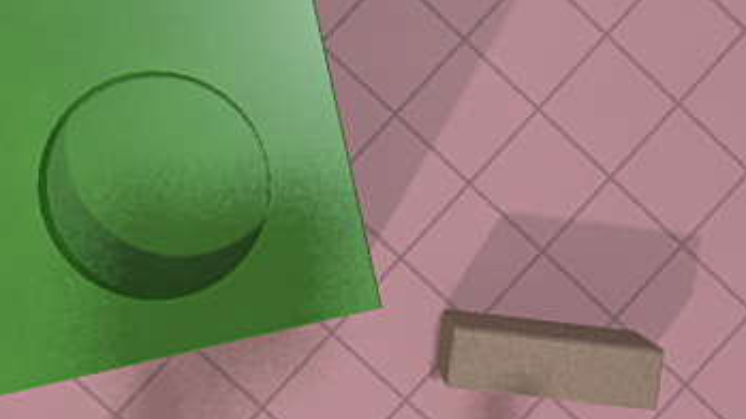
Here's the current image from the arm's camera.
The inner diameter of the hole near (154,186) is 42 millimeters.
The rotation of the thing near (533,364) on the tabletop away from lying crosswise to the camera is 7 degrees.
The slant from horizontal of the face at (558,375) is 0 degrees.
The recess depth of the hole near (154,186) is 6 millimeters.
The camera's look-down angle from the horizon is 84 degrees.
